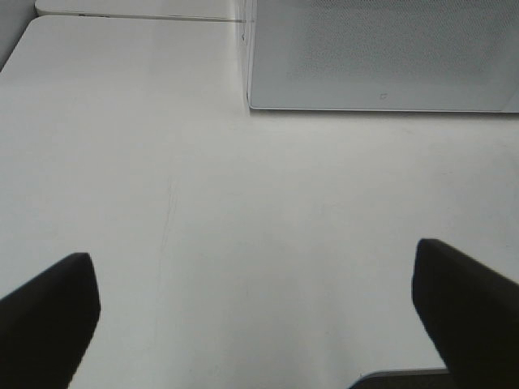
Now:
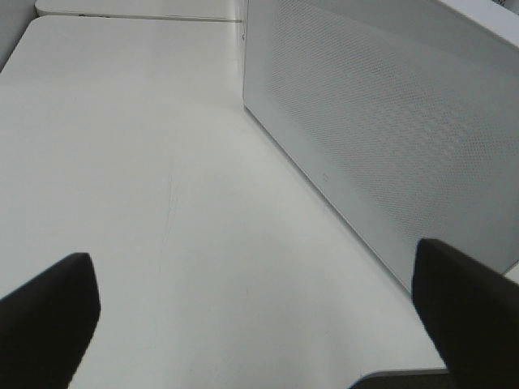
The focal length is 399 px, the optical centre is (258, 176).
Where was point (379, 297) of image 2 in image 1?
[380, 297]
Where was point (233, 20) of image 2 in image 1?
[234, 20]
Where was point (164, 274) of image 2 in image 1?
[164, 274]
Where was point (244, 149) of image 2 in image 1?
[244, 149]
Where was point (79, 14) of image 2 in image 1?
[78, 14]
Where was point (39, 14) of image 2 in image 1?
[38, 14]
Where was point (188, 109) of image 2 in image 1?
[188, 109]
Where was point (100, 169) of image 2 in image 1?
[100, 169]
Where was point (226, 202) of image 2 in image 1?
[226, 202]
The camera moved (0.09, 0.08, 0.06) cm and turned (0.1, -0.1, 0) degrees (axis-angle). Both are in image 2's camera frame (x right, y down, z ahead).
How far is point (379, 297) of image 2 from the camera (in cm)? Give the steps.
Match in image 1: (380, 297)
Lens distortion: small
Without the rotation = (380, 297) rotated by (-0.1, 0.1, 0) degrees = (381, 298)
Parallax in x = 381 - 379 = 2 px, too small to triangulate
Depth ≈ 38.2 cm
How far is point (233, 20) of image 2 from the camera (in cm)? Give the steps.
Match in image 1: (234, 20)
Lens distortion: small
Without the rotation = (234, 20) rotated by (-0.1, 0.1, 0) degrees = (235, 21)
Parallax in x = 235 - 233 = 2 px, too small to triangulate
Depth ≈ 70.8 cm
